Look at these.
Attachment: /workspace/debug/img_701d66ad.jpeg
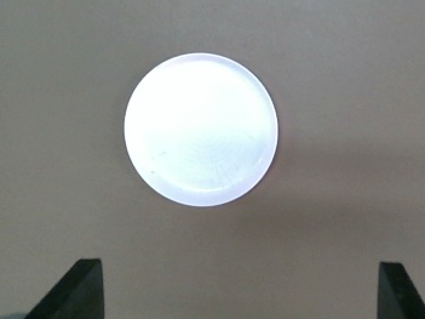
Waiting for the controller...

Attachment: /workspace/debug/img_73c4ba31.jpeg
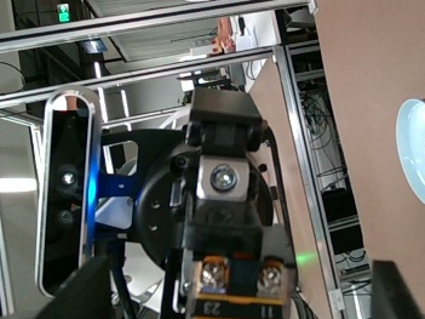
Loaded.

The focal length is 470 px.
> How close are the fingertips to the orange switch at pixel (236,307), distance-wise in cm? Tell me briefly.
Approximately 2.8 cm.
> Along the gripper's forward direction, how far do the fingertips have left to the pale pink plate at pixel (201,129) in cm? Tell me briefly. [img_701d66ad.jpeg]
Around 40.8 cm to go.
